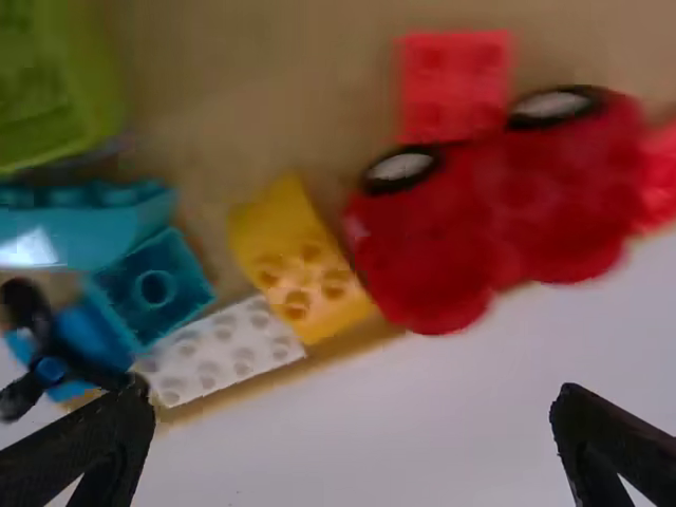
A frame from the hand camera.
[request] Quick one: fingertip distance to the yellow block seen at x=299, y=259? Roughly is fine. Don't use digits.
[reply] Six centimetres.
